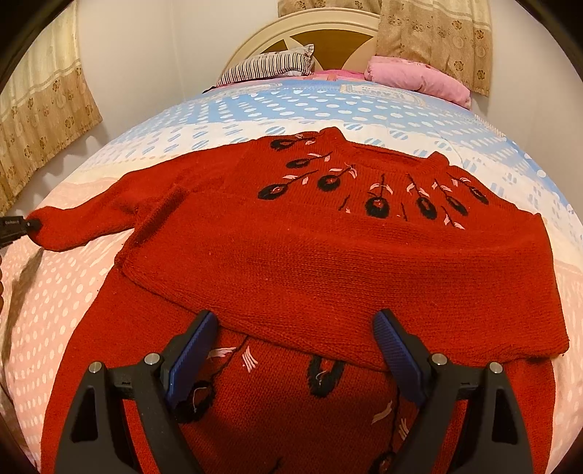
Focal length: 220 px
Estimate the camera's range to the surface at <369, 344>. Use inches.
It's 3.9 in away.
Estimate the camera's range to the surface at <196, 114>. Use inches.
It's 20.8 in away.
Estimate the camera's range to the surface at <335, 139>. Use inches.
It's 9.8 in away.
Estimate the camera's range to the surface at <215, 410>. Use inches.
It's 3.2 in away.
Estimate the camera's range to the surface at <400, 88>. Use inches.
It's 28.9 in away.
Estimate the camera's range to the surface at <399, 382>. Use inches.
It's 2.8 in away.
